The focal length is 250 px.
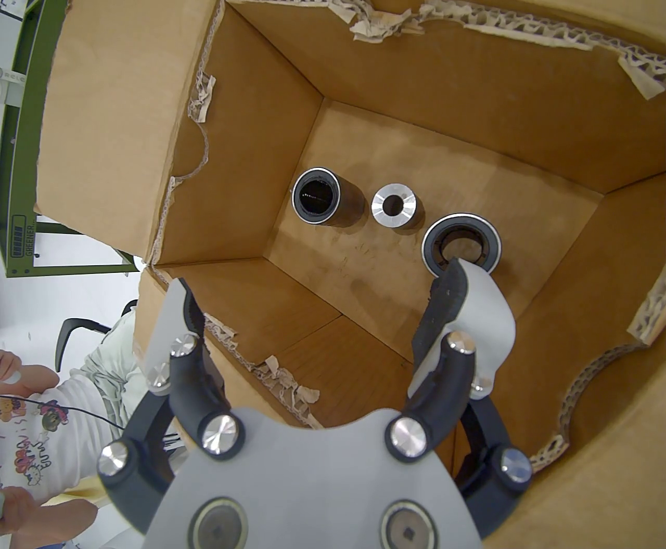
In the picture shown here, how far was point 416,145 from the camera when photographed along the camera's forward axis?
0.800ft

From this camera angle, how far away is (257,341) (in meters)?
0.196

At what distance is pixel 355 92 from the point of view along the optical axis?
0.230 m

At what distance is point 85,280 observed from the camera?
196.2 cm

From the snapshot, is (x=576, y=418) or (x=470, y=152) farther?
(x=470, y=152)

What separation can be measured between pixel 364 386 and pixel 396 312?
3.65 inches

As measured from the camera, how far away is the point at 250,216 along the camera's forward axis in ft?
0.957

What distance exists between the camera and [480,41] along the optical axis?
0.102 m

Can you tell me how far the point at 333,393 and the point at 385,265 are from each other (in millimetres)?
143

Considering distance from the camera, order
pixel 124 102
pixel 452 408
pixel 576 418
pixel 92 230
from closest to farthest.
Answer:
pixel 452 408, pixel 576 418, pixel 124 102, pixel 92 230

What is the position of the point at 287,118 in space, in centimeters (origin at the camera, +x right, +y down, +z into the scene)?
(-4.1, -15.6, 26.3)

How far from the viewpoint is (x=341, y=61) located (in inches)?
7.18

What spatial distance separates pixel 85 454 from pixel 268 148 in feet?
2.811

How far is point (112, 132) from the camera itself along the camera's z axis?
18.7 centimetres

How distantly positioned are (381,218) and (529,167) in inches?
5.22

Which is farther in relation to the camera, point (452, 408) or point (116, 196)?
point (116, 196)

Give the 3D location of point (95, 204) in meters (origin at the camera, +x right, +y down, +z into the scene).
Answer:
(-0.202, -0.052, 0.208)
